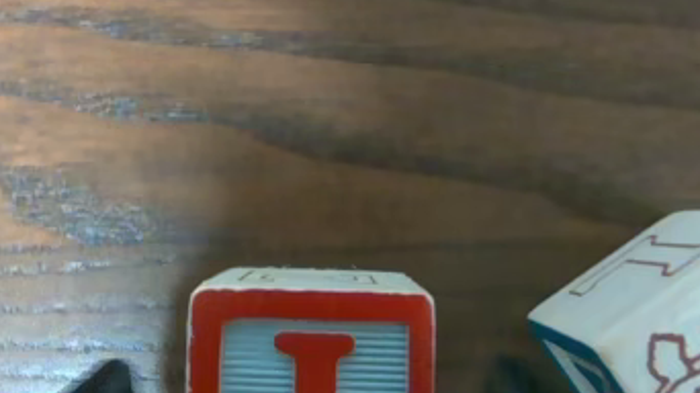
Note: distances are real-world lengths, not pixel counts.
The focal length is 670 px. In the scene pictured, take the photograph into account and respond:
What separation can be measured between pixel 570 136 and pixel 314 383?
6.1 centimetres

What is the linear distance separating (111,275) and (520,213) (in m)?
0.069

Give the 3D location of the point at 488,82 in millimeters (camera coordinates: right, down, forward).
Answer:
(23, -19, 113)

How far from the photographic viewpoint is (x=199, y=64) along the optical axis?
112 mm

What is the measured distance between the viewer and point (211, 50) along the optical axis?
0.112m

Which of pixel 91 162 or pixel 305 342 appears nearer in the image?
pixel 305 342

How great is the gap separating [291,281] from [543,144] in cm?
5.0

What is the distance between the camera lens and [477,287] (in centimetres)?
11.2

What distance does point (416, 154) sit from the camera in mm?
112

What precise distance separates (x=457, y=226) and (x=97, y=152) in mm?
62

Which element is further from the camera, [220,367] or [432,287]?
[432,287]

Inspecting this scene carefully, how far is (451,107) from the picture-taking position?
0.113m

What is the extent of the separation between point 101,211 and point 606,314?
7.9 cm

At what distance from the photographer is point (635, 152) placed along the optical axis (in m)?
0.114

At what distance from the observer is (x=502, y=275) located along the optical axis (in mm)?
112

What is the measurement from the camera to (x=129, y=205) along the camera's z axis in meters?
0.110

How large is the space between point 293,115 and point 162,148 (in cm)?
2.3

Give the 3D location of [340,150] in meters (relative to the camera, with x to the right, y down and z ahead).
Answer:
(-0.002, -0.008, 0.112)

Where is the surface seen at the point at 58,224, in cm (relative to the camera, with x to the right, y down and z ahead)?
(-5.0, 0.5, 11.0)

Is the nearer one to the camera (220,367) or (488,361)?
(220,367)

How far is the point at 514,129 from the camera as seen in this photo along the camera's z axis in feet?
0.371
